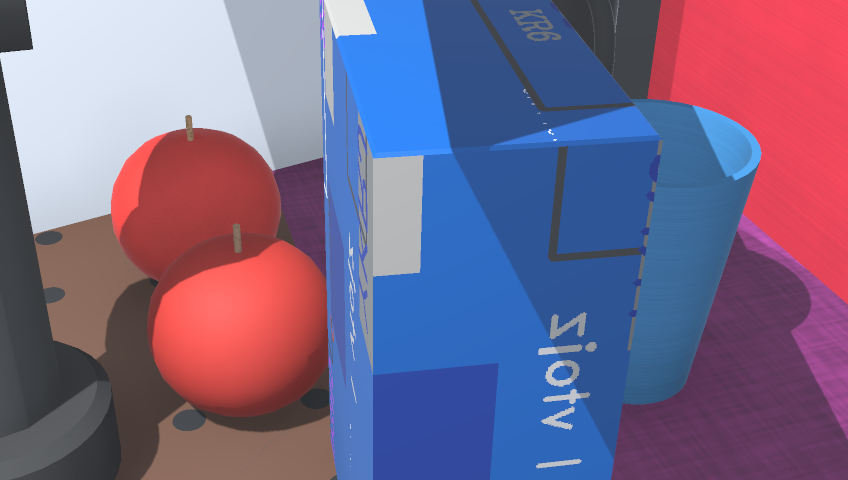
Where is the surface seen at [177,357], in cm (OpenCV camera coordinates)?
(-8.2, 3.9, 37.1)

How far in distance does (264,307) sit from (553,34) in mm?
145

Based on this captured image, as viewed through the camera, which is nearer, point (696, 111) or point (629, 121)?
point (629, 121)

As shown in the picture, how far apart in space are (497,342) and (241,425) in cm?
17.5

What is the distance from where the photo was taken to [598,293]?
0.811 ft

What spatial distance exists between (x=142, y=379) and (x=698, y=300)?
205mm

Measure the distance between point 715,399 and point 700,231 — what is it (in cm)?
8.2

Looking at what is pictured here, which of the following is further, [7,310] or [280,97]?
[280,97]

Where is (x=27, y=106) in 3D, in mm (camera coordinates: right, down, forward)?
(-168, -57, 474)

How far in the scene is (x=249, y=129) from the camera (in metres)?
0.540

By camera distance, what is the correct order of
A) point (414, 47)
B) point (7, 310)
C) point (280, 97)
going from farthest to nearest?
point (280, 97), point (7, 310), point (414, 47)

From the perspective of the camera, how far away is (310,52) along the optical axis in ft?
1.767

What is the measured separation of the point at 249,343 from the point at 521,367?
13.6cm

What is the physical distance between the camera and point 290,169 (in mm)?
562

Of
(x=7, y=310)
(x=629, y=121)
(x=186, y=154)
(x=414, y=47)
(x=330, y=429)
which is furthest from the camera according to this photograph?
(x=186, y=154)

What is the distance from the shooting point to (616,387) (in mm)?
263

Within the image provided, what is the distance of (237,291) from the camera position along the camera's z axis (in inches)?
14.50

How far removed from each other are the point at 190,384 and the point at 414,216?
0.173 metres

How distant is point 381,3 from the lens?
291 millimetres

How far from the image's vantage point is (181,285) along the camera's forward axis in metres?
0.374

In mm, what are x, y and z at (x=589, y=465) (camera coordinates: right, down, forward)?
(41, 55, 275)

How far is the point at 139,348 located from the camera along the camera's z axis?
434 millimetres

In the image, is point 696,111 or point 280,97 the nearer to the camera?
point 696,111
